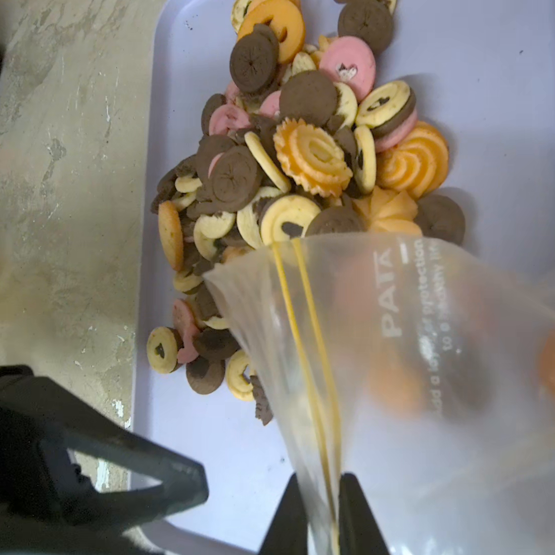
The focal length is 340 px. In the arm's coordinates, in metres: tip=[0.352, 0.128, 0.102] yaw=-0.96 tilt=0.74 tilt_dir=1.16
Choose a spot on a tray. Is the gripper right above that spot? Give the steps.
Tray: pixel (485, 55)
Where the gripper would land: (321, 494)
Gap right in the picture ≈ 0.051 m
Gap up in the picture ≈ 0.176 m
Picture right, in the arm's axes = (cos(yaw), sin(yaw)) = (cos(-0.96), sin(-0.96)) = (0.574, -0.819)
Picture up, in the arm's axes = (-sin(yaw), cos(yaw)) = (0.819, 0.574)
Move = gap right × picture right + gap up × picture up = 0.051 × (0.574, -0.819) + 0.176 × (0.819, 0.574) = (0.173, 0.059) m
Target = tip + move = (0.352, 0.128) + (0.173, 0.059) = (0.525, 0.187) m
Length of the move = √(0.173² + 0.059²) = 0.183 m
Lined up (within 0.02 m)? 0.183 ≥ 0.02, so no
